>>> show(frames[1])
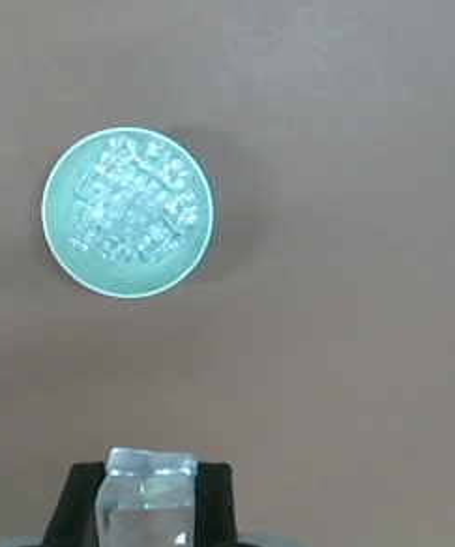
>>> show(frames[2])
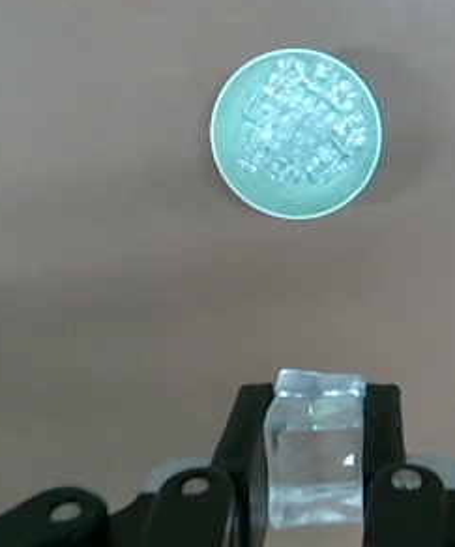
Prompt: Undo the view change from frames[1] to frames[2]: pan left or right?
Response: Right.

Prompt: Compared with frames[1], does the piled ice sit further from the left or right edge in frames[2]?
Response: Left.

